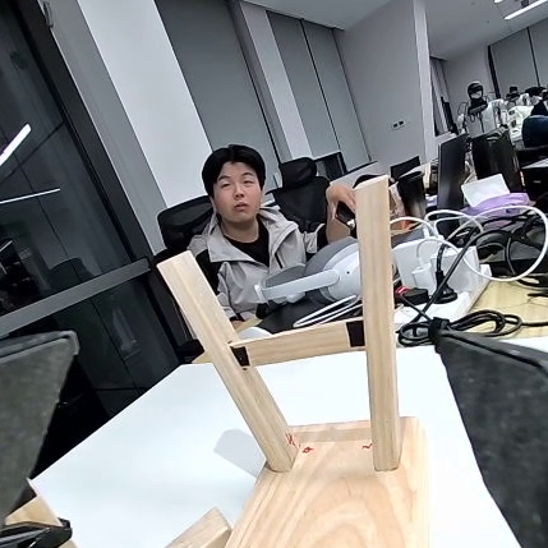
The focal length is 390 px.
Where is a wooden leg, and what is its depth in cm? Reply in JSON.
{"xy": [372, 196], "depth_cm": 25.2}
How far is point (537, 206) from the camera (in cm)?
77.7
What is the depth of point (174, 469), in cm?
46.2
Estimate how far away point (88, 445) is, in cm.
61.8
